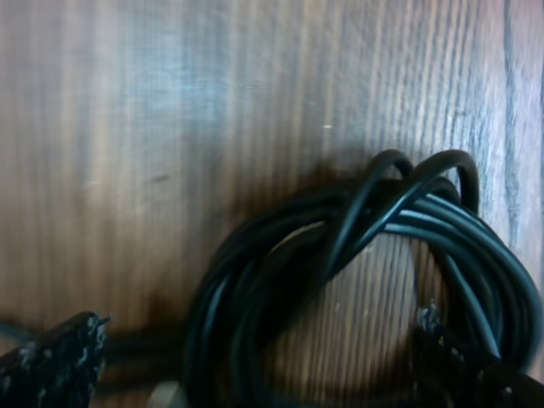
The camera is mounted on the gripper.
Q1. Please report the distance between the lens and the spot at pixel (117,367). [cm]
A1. The depth is 12.5 centimeters.

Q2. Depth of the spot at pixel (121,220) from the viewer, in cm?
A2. Roughly 11.7 centimeters.

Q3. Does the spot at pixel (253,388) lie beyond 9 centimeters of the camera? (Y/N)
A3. Y

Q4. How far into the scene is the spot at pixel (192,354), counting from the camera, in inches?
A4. Approximately 4.7 inches.

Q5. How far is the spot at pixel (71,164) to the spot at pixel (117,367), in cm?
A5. About 7.0 centimeters, straight-line.

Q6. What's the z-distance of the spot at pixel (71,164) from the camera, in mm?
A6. It's about 113 millimeters away.

